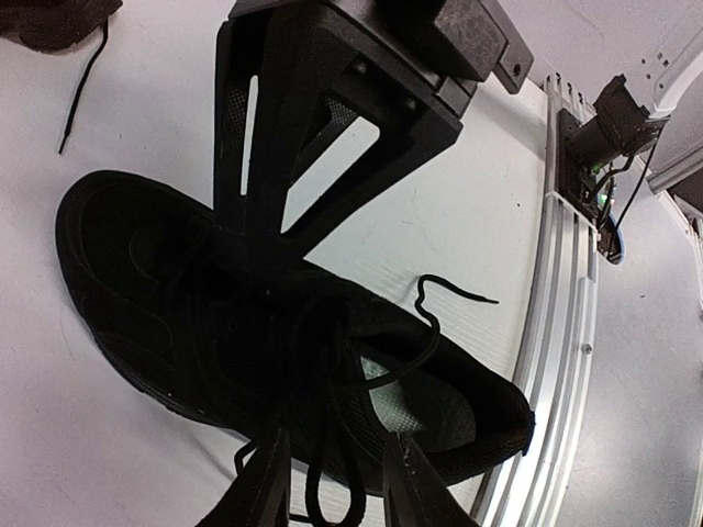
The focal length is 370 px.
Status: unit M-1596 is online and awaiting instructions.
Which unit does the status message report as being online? The status message reports that unit M-1596 is online.
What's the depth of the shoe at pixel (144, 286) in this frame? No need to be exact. 15 cm
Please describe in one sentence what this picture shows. A black shoe with loose laces lies on a white surface beside a silver metal rail, with black robotic gripper parts in view above and below it.
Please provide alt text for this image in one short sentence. A black lace-up shoe rests on a white surface amid robotic equipment.
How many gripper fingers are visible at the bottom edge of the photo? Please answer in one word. Two
